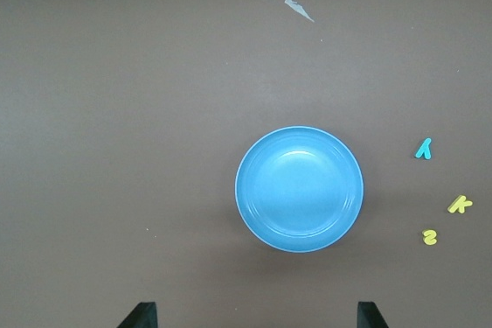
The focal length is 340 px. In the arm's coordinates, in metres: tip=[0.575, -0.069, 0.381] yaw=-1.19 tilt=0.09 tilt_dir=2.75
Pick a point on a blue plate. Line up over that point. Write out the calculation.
Blue plate: at (299, 192)
Going straight down, the gripper lands at: (288, 183)
Error right in the image ≈ 0.017 m
Error up in the image ≈ -0.015 m
Image right, in the arm's axes = (cos(yaw), sin(yaw)) = (cos(-1.19), sin(-1.19)) = (0.372, -0.928)
Image up, in the arm's axes = (-sin(yaw), cos(yaw)) = (0.928, 0.372)
Move = error right × image right + error up × image up = 0.017 × (0.372, -0.928) + (-0.015) × (0.928, 0.372) = (-0.008, -0.021) m
Target = tip + move = (0.575, -0.069) + (-0.008, -0.021) = (0.567, -0.090) m
Length of the move = √((-0.008)² + (-0.021)²) = 0.022 m
Lined up to begin with (within 0.02 m)? 0.022 ≥ 0.02, so no
